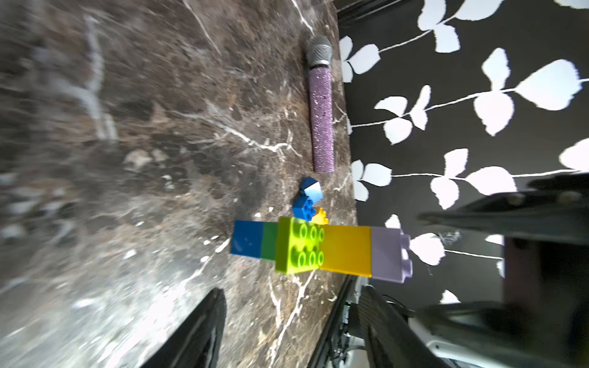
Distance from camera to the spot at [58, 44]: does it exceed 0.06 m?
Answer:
Yes.
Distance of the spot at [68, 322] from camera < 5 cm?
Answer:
No.
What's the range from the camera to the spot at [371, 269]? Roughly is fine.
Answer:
14 cm.
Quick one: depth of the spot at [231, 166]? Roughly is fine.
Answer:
22 cm.
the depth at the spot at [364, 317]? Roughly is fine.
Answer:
9 cm.
